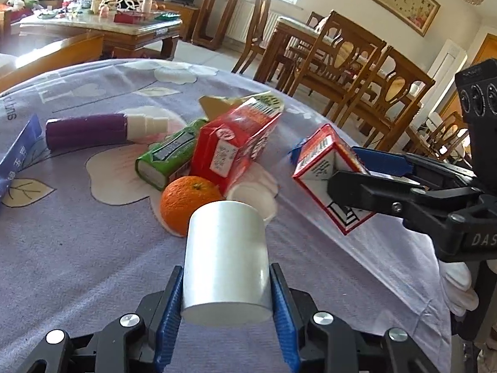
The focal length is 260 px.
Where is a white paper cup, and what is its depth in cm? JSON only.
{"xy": [227, 260], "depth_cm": 10.1}
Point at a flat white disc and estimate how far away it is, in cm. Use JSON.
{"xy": [254, 190], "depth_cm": 21.2}
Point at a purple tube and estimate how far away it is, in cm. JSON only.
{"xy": [88, 132], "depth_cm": 17.9}
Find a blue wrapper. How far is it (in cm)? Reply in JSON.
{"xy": [9, 169], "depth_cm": 13.8}
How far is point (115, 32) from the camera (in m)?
1.28
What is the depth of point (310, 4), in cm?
241.1
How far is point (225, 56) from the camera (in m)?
2.69
